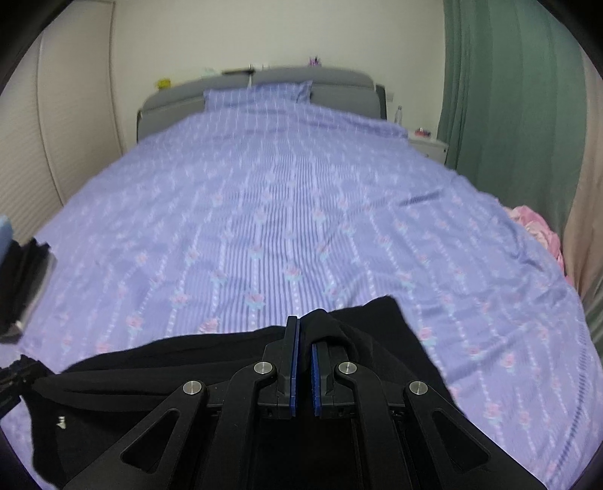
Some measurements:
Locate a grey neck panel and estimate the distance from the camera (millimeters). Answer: I can't spot any grey neck panel.
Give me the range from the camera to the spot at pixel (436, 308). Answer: 264 mm
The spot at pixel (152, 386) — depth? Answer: 145 mm
